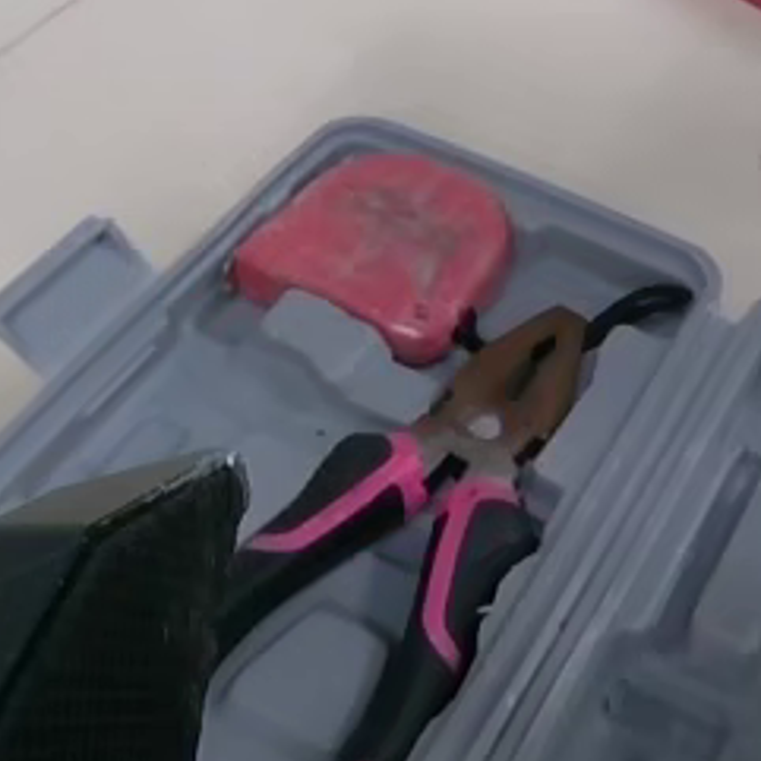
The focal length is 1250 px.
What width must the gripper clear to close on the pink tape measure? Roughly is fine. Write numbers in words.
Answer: two inches
